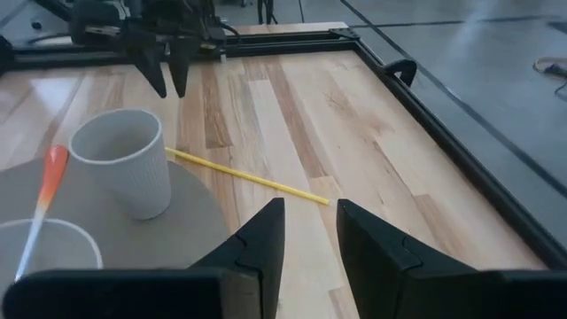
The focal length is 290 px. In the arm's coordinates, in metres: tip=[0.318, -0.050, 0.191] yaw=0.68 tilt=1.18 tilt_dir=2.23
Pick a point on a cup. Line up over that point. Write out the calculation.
Cup: pixel (125, 159)
Going straight down, the gripper lands: below the picture
Gap right in the picture ≈ -0.147 m
Gap up in the picture ≈ 0.119 m
Picture right, in the arm's axes = (cos(yaw), sin(yaw)) = (cos(0.68), sin(0.68)) = (0.778, 0.629)
Picture up, in the arm's axes = (-sin(yaw), cos(yaw)) = (-0.629, 0.778)
Move = gap right * picture right + gap up * picture up = -0.147 * (0.778, 0.629) + 0.119 * (-0.629, 0.778) = (-0.189, 0.000) m
Goal = tip + move = (0.318, -0.050) + (-0.189, 0.000) = (0.129, -0.050) m
Length of the move = sqrt((-0.189)^2 + 0.000^2) = 0.189 m
Already lined up (within 0.02 m)? 0.189 >= 0.02, so no
